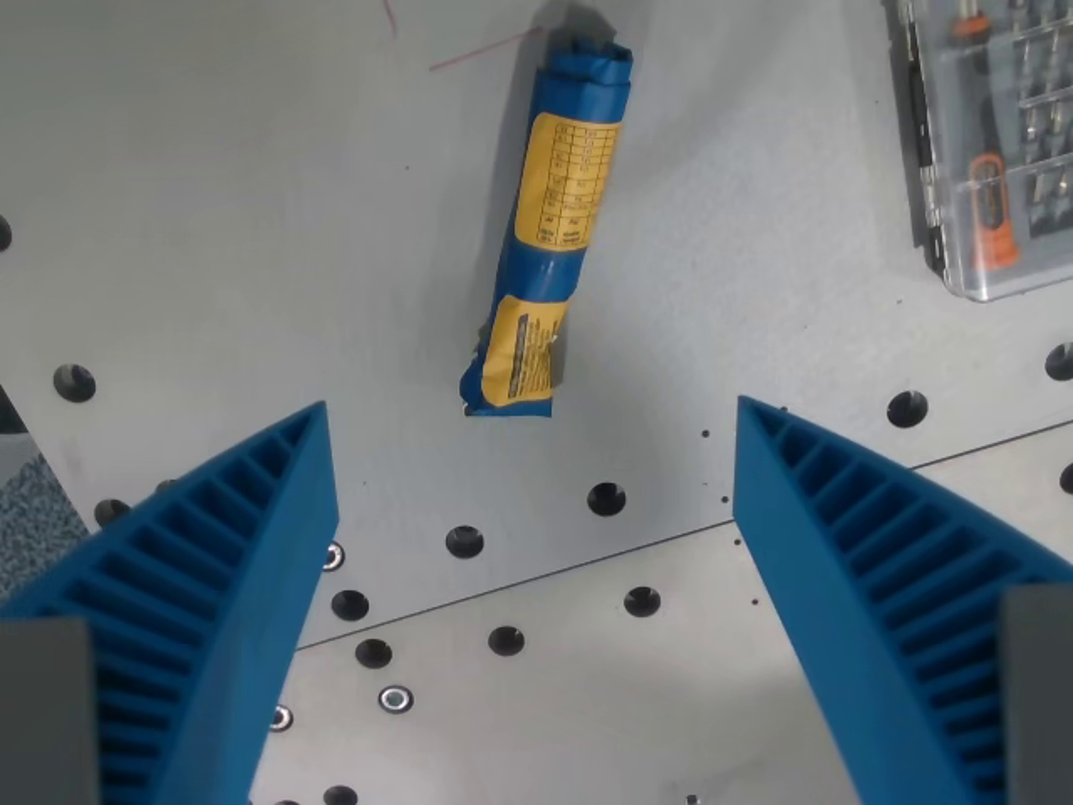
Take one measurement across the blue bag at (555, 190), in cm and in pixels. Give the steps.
Real span ≈ 15.0 cm
Opposite edges: (501, 416), (592, 43)
Span in the image = sqrt((592 - 501)^2 + (416 - 43)^2) = 384 px
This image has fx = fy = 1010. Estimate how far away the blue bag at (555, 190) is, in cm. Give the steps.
Distance = focal length * real span / span in the image = 1010 * 15.0 / 384 = 39.5 cm
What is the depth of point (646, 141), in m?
0.41
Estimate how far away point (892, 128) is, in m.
0.41
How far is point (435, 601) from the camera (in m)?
0.50
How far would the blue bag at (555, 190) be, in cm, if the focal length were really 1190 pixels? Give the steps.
Distance = focal length * real span / span in the image = 1190 * 15.0 / 384 = 46.5 cm
